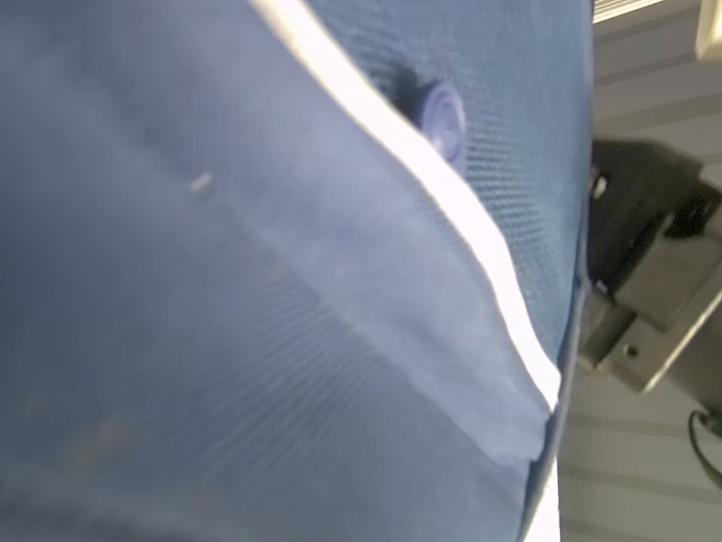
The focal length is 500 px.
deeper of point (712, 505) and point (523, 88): point (712, 505)
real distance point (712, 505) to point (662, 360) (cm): 53
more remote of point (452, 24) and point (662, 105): point (662, 105)
